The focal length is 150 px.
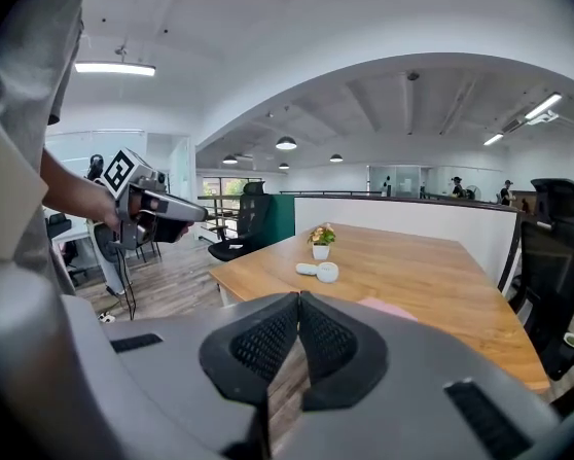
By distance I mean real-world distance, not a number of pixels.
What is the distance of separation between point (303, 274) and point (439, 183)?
6.643m

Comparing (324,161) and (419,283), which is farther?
(324,161)

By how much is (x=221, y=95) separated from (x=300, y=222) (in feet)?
9.029

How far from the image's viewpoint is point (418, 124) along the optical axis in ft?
10.922

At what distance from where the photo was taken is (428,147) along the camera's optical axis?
370.0cm

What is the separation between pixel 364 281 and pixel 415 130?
6423mm

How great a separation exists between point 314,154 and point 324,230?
6638 mm

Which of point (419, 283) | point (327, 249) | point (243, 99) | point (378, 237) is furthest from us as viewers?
point (243, 99)

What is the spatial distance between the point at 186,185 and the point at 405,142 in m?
6.949

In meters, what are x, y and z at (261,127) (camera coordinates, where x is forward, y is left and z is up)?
(4.423, 0.875, 3.305)

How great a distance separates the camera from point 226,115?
211.2cm

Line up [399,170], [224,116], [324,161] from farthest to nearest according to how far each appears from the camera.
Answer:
[324,161], [399,170], [224,116]

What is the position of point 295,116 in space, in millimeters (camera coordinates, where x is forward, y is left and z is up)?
(4052, -209, 3447)

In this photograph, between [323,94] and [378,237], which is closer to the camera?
[378,237]

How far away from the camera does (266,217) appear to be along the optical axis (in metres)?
1.833

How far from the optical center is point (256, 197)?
1.828 metres

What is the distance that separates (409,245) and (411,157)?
5.746 m

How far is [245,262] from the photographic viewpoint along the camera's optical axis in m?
0.642

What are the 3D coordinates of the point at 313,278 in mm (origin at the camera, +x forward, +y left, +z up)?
(519, -88, -167)

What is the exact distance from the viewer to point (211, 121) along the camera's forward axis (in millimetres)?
2474

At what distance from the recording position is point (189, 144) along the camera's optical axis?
9.312ft

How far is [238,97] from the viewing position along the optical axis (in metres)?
1.854

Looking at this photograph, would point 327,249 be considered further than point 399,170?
No
